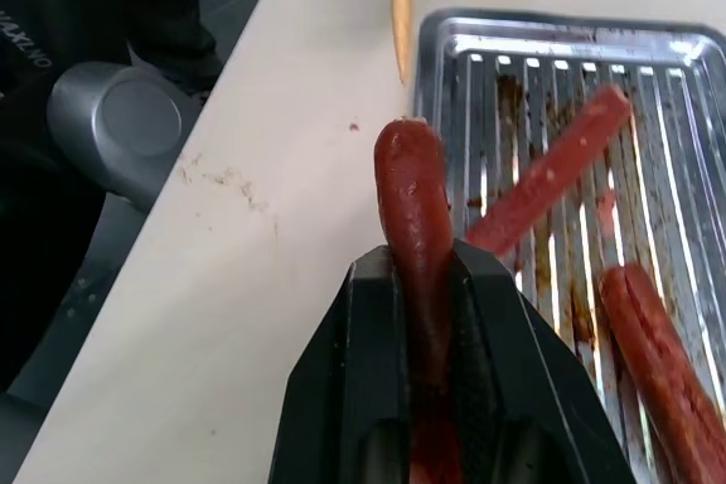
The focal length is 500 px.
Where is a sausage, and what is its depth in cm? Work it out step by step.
Location: (707, 469)
Edges: (648, 410), (701, 387)
Span in the image = sqrt((701 - 648)^2 + (410 - 387)^2) = 58 px
Real span ≈ 1.6 cm
Depth = focal length * real span / span in the image = 500 * 1.6 / 58 = 13.8 cm
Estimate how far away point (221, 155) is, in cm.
20.2
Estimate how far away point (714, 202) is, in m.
0.187
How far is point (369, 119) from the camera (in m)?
0.207
